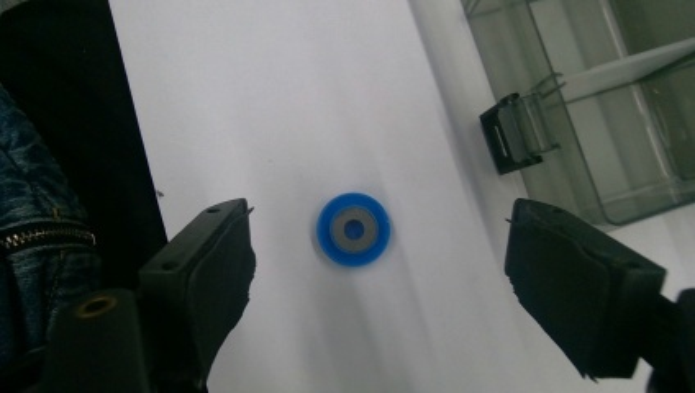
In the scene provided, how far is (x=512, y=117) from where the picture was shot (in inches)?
4.99

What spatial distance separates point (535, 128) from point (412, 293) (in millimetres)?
78

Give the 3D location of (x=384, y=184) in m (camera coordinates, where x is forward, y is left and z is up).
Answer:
(0.150, -0.016, 0.005)

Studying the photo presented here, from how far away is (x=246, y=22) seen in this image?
155mm

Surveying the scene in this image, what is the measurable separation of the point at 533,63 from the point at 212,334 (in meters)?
0.122

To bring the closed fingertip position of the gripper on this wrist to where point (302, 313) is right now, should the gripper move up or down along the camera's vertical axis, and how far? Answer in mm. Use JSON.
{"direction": "down", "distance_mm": 42}

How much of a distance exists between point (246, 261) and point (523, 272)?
0.070 meters

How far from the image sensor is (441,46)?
156mm

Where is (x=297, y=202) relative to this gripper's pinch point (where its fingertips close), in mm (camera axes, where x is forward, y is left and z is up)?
(37, 29, 4)

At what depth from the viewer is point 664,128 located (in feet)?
0.493

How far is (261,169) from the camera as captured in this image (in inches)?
5.90

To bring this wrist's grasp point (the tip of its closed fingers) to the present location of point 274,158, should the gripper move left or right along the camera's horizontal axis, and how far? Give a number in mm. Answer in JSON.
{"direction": "left", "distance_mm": 39}

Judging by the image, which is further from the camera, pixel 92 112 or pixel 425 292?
pixel 92 112

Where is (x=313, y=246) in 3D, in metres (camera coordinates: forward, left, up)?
(0.148, 0.014, -0.021)

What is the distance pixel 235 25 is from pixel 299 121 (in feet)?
0.169

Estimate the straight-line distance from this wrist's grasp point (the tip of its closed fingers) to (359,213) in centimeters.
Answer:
2.9

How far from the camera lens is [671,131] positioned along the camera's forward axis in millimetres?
148

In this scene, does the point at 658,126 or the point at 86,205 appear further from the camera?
the point at 86,205

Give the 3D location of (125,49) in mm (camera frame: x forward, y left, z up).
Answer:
(153, 96, 63)

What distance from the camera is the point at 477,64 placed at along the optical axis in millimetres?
156

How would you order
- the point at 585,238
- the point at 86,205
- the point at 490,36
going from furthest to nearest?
the point at 86,205, the point at 490,36, the point at 585,238

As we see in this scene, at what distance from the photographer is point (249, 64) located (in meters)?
0.153

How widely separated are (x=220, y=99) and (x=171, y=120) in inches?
0.89

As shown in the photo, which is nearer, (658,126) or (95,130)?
(658,126)

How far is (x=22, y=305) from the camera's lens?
15.5 cm

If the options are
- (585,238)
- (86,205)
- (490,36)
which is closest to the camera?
(585,238)

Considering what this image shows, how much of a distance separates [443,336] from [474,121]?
0.092 metres
